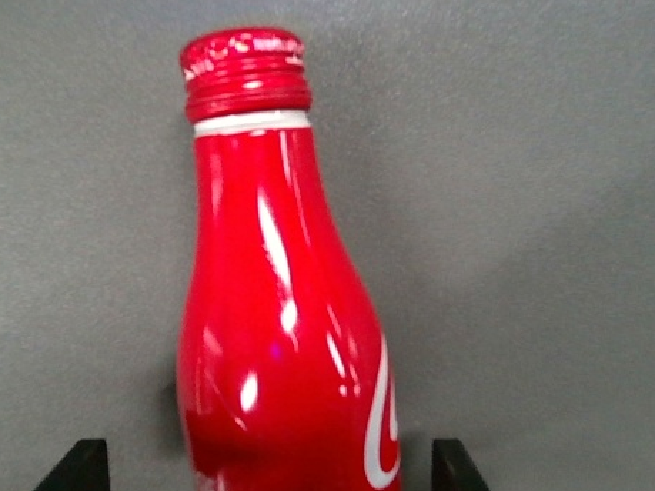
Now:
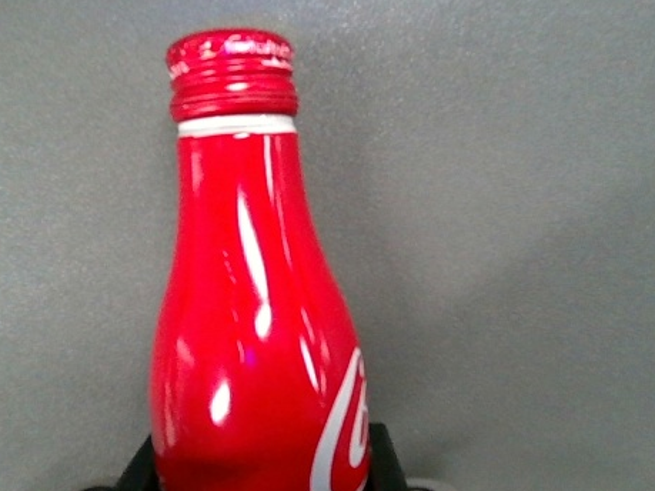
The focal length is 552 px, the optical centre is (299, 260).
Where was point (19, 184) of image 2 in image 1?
[20, 182]
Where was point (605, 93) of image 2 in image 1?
[603, 83]
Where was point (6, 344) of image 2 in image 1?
[10, 340]
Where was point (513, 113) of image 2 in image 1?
[510, 105]
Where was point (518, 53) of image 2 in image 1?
[515, 45]
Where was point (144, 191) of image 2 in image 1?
[144, 187]
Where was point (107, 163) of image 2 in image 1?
[107, 159]
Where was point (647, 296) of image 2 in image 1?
[646, 286]
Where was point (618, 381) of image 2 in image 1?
[618, 371]
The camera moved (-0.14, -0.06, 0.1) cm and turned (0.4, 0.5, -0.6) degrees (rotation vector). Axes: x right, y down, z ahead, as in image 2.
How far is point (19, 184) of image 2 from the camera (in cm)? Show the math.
Same point in image 1: (20, 182)
Lens distortion: small
With the camera's turn undone = (20, 182) rotated by (-0.4, -0.5, 0.6) degrees = (15, 183)
Parallax in x = 15 - 19 = -4 px, too small to triangulate
Depth ≈ 14.4 cm
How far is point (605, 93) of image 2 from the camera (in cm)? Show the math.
Same point in image 1: (603, 83)
Lens distortion: small
With the camera's turn undone = (603, 83) rotated by (-0.4, -0.5, 0.6) degrees = (598, 91)
Parallax in x = 598 - 605 = -7 px, too small to triangulate
Depth ≈ 14.5 cm
